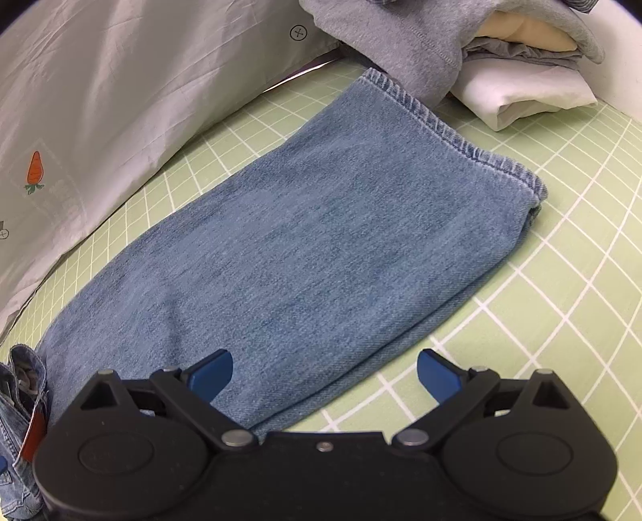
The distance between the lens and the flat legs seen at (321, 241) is 209 millimetres.
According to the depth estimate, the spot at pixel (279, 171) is 252 millimetres from the camera.
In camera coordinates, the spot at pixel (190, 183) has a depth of 320 millimetres.
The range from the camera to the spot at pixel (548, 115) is 235 millimetres.
